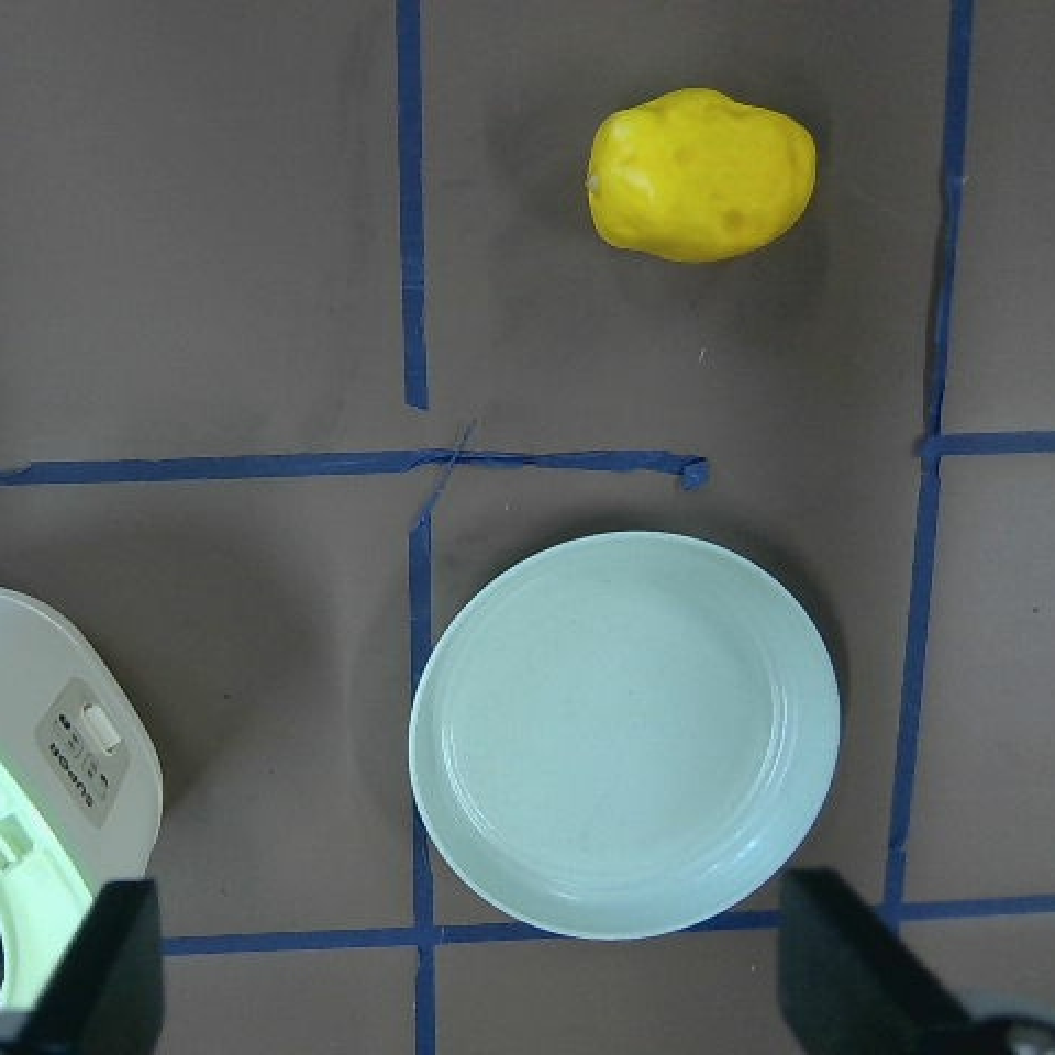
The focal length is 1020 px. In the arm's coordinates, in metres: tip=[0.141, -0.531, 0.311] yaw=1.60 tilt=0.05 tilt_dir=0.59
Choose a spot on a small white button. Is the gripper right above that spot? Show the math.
Small white button: pixel (106, 737)
Where the gripper would land: (396, 561)
Error right in the image ~ -0.119 m
Error up in the image ~ -0.058 m
Image right, in the arm's axes = (cos(yaw), sin(yaw)) = (cos(1.60), sin(1.60)) = (-0.029, 1.000)
Image up, in the arm's axes = (-sin(yaw), cos(yaw)) = (-1.000, -0.029)
Move = error right * image right + error up * image up = -0.119 * (-0.029, 1.000) + (-0.058) * (-1.000, -0.029) = (0.061, -0.117) m
Goal = tip + move = (0.141, -0.531) + (0.061, -0.117) = (0.202, -0.648) m
Distance to move = sqrt(0.061**2 + (-0.117)**2) = 0.132 m
Lined up (within 0.02 m)? 0.132 >= 0.02, so no
